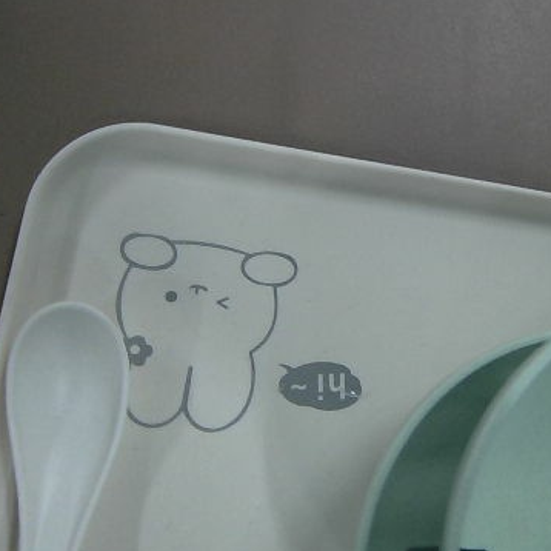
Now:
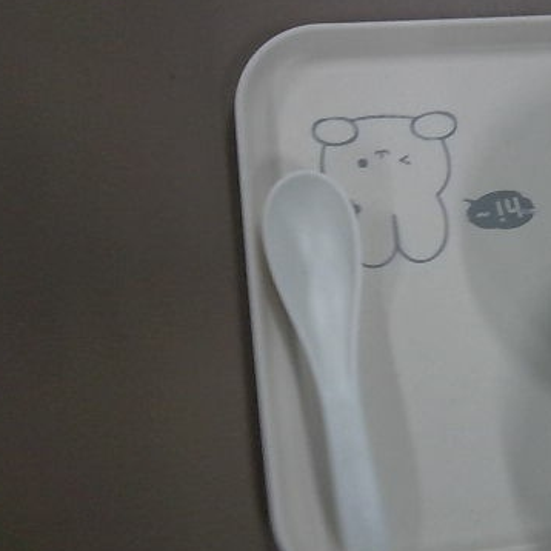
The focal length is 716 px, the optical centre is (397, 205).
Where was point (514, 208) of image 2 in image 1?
[338, 386]
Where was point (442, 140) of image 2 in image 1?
[274, 288]
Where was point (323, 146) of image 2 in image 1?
[129, 267]
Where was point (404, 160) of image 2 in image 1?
[221, 303]
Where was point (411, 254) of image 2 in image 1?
[198, 419]
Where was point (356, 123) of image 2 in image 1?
[177, 247]
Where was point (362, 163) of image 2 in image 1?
[170, 297]
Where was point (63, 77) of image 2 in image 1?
out of view
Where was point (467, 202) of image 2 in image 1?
[283, 368]
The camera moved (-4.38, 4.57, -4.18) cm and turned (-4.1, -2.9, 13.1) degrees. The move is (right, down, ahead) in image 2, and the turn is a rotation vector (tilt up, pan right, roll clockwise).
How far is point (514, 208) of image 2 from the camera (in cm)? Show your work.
Match in image 1: (338, 386)
Lens distortion: small
Corrected for the turn = (338, 386) rotated by (4.1, 2.9, -13.1) degrees = (411, 337)
Shift in y = 337 − 208 = 129 px
Pixels from centre = 337 − 205 = 132 px
Depth = (focal length × move down − pixels from centre × move ahead) ÷ shift = (716 × 4.57 − 132 × (-4.18)) ÷ 129 = (3272.12 − (-551.76)) ÷ 129 = 3823.88 ÷ 129 = 29.6 cm
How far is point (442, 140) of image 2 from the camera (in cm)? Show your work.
Match in image 1: (274, 288)
Lens distortion: small
Corrected for the turn = (274, 288) rotated by (4.1, 2.9, -13.1) degrees = (327, 258)
Shift in y = 258 − 140 = 118 px
Pixels from centre = 258 − 205 = 53 px
Depth = (focal length × move down − pixels from centre × move ahead) ÷ shift = (716 × 4.57 − 53 × (-4.18)) ÷ 118 = (3272.12 − (-221.54)) ÷ 118 = 3493.66 ÷ 118 = 29.6 cm
